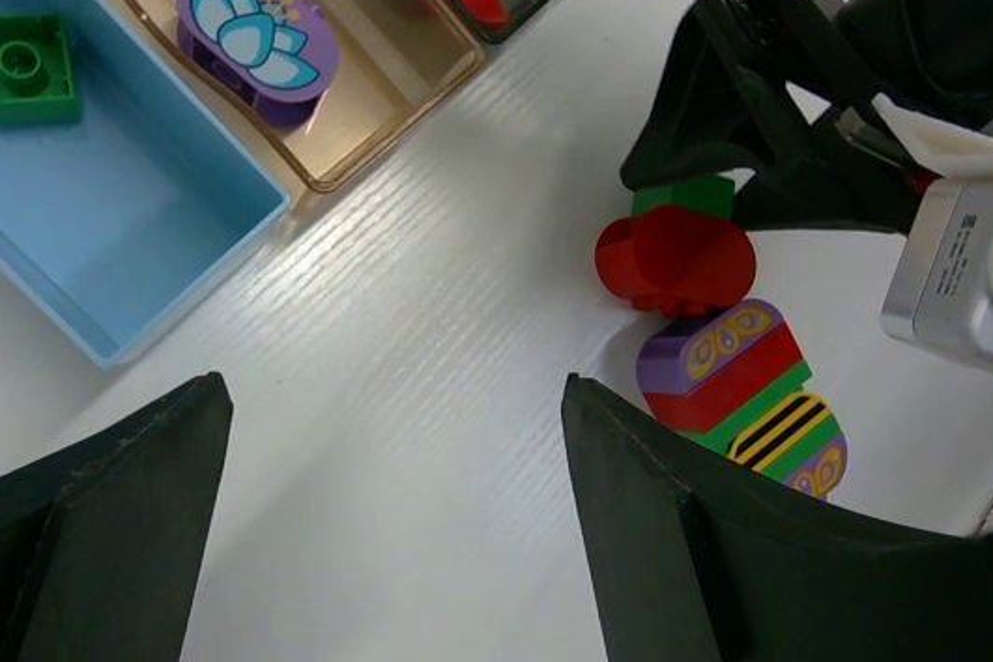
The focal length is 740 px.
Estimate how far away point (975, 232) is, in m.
0.173
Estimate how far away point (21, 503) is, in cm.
8.4
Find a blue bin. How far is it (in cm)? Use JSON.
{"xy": [116, 214], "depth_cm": 27.2}
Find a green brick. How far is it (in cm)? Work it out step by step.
Location: (17, 55)
Opposite edges: (19, 15), (24, 123)
Size in the image = sqrt((24 - 19)^2 + (123 - 15)^2) = 108 px
Physical size: about 3.6 cm
Distance from the camera = focal length * physical size / size in the image = 740 * 3.6 / 108 = 24.7 cm
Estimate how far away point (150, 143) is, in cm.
27.7
